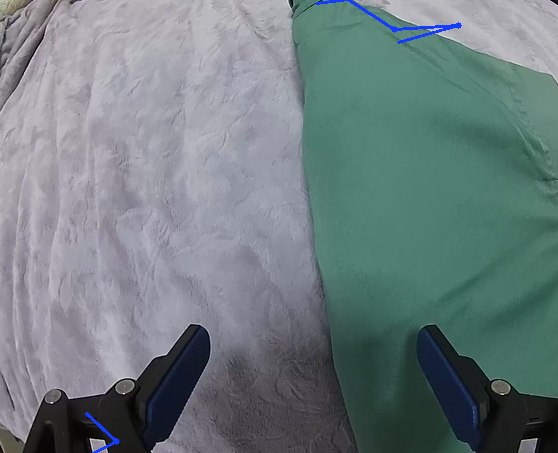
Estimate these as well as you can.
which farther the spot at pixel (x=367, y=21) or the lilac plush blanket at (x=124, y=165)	The lilac plush blanket at (x=124, y=165)
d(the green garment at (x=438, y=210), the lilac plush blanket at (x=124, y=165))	9.4in
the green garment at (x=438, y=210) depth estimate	5.3in
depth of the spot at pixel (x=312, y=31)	6.9in
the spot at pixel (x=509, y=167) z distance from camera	5.3in
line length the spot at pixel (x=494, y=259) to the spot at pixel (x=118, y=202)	10.5in
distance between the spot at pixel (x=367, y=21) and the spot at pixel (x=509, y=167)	5.9in
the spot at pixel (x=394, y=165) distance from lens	5.7in
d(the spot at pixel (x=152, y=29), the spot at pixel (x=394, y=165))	13.2in
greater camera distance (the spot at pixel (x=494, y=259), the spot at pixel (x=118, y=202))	The spot at pixel (x=118, y=202)
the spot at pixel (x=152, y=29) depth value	10.6in
